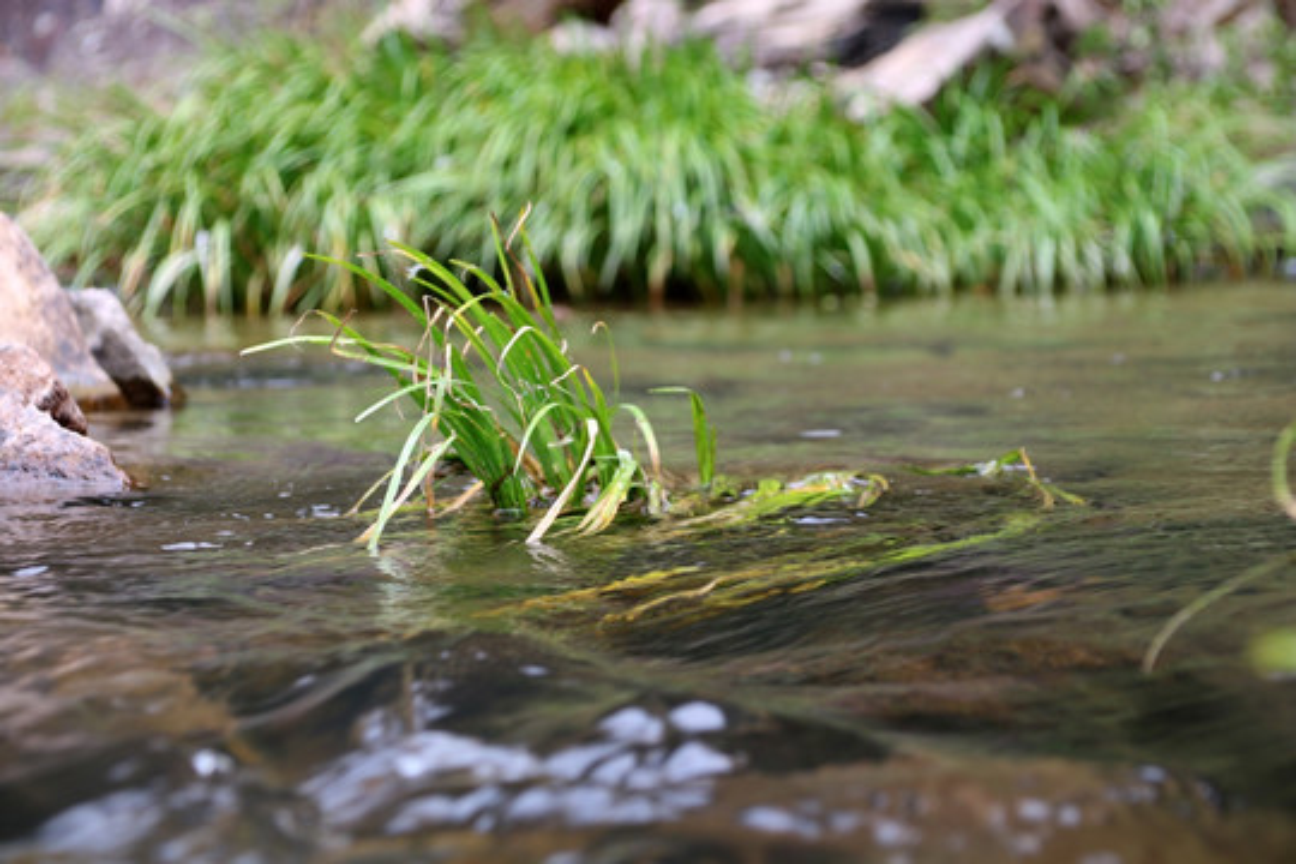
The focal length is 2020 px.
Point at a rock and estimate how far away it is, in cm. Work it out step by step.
Location: (123, 349)
Edges: (80, 291), (164, 406)
Apparent span = √((164 − 80)² + (406 − 291)²) = 142 px
Physical span ≈ 15.7 cm
Distance = focal length × physical span / apparent span = 2020 × 15.7 / 142 = 223.3 cm
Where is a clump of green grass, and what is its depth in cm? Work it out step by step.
Location: (505, 399)
Edges: (337, 265), (663, 510)
Apparent span = √((663 − 337)² + (510 − 265)²) = 408 px
Physical span ≈ 30.6 cm
Distance = focal length × physical span / apparent span = 2020 × 30.6 / 408 = 151.5 cm
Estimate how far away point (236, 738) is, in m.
1.10
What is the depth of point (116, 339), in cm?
223.1
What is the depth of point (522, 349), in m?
1.49
